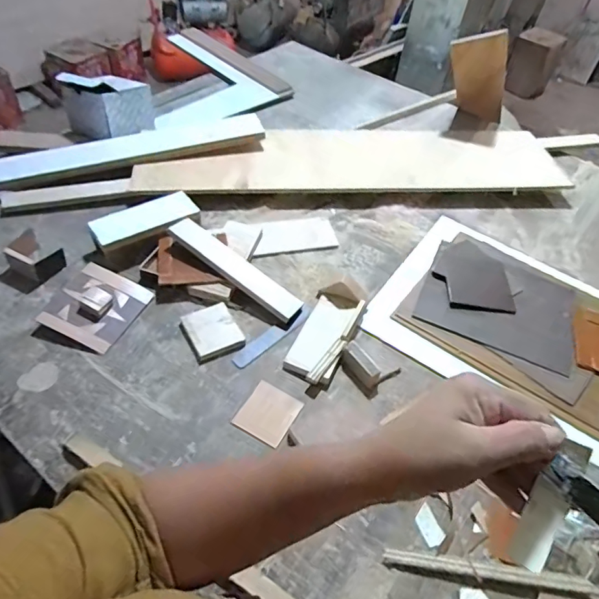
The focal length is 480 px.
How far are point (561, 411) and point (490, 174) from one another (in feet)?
1.68

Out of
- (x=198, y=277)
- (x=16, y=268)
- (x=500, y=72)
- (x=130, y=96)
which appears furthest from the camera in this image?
(x=500, y=72)

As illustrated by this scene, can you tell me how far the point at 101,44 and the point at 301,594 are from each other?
2746 mm

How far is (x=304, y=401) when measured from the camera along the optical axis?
63.7 centimetres

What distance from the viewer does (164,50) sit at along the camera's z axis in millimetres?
2383

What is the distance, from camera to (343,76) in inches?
53.91

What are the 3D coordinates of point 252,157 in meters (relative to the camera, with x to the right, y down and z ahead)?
(-0.092, -0.278, 0.933)

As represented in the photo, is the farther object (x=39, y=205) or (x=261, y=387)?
(x=39, y=205)

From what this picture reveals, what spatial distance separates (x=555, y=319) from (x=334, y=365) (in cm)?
37.0

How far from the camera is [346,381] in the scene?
66.2 cm

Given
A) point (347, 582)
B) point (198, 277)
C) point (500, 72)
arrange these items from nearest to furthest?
point (347, 582)
point (198, 277)
point (500, 72)

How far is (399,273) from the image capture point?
0.80 meters

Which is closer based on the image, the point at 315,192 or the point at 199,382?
the point at 199,382

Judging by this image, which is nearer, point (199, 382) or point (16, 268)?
point (199, 382)

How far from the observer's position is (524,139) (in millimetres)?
1082

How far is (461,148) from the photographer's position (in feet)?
3.38

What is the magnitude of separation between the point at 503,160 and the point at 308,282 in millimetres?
548

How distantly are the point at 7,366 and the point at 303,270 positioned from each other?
0.45 metres

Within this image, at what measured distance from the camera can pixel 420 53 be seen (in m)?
1.71

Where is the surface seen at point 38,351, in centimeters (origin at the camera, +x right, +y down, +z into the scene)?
(-35.6, 7.1, 65.0)

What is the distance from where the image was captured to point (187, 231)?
0.76m

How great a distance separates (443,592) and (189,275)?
1.719ft

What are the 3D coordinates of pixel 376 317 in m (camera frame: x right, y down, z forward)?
(0.118, 0.028, 0.736)
